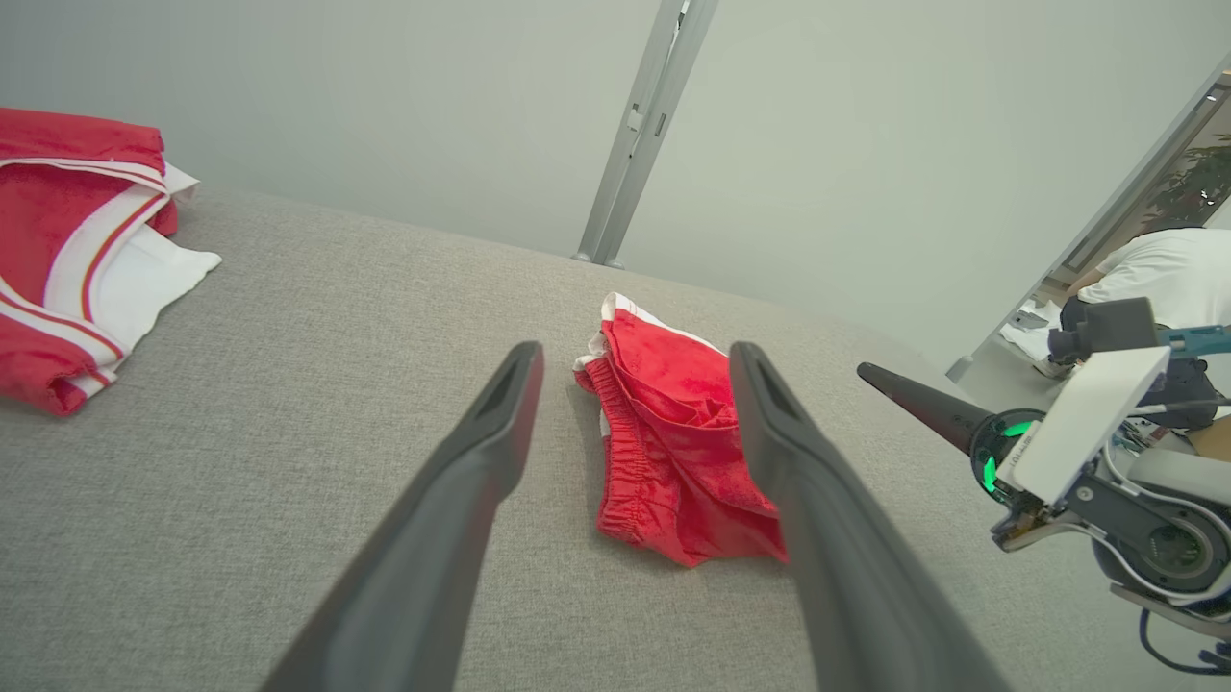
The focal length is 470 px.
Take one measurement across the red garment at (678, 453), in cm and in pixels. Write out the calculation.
Real size ≈ 14.8 cm
Edges: (660, 322), (695, 565)
Size in the image = √((695 − 660)² + (565 − 322)²) = 246 px
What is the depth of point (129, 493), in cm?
18.8
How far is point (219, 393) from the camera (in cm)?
23.6
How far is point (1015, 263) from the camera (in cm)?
101.9
